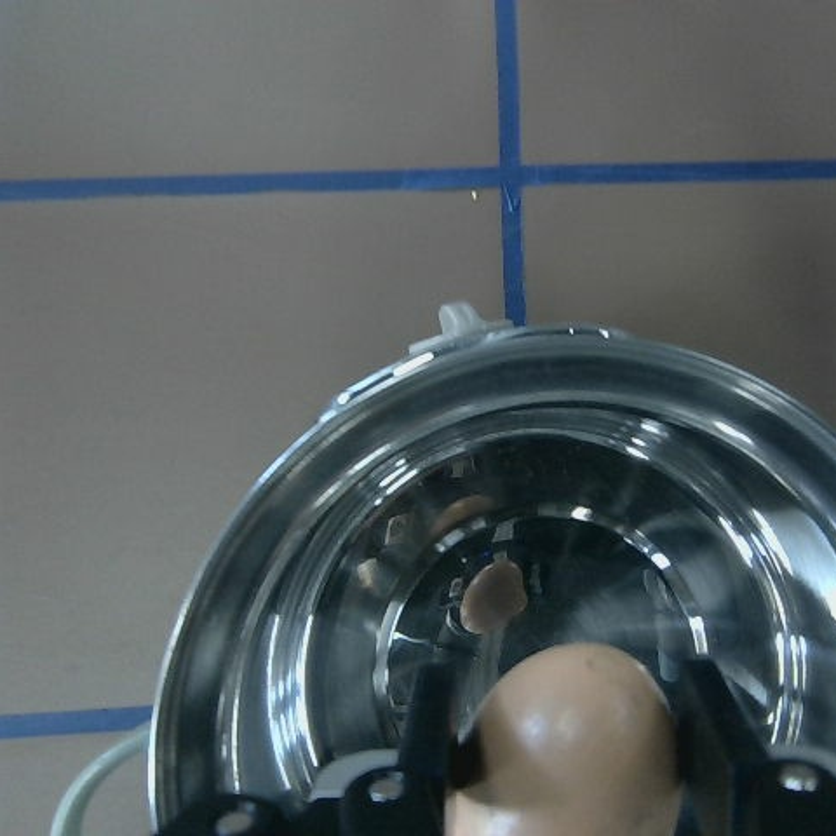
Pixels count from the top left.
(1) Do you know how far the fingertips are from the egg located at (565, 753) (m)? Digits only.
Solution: 0.014
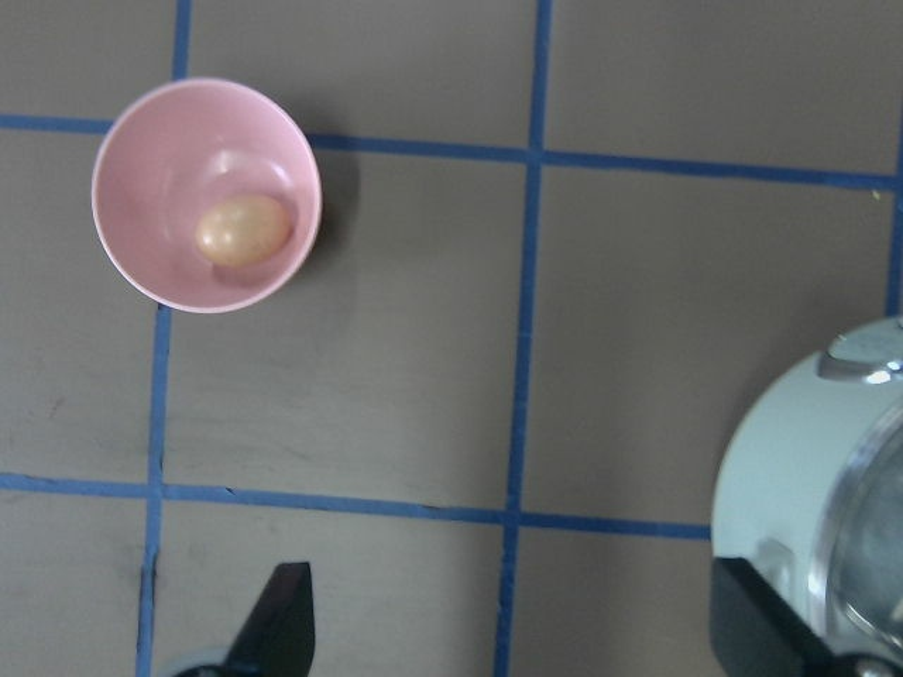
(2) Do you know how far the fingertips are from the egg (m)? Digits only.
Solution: 0.311
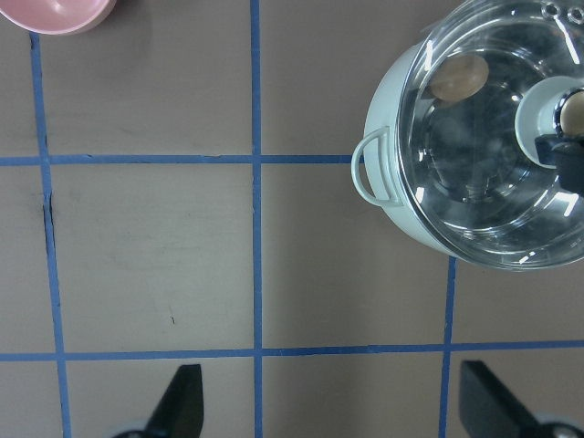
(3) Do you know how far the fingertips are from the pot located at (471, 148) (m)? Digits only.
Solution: 0.375
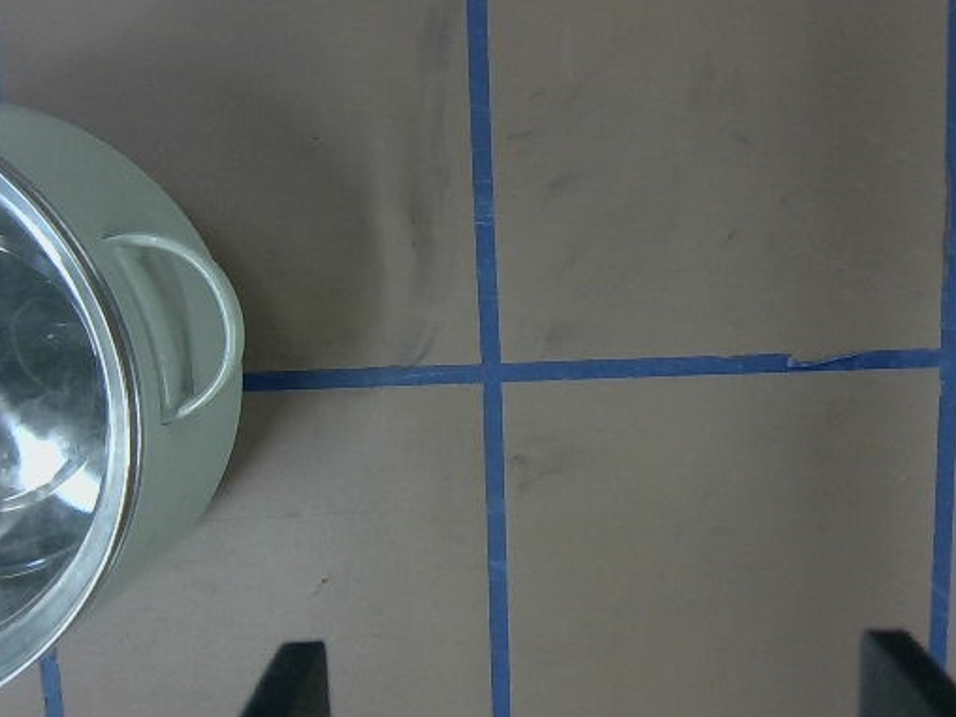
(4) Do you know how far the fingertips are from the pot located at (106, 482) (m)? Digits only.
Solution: 0.235
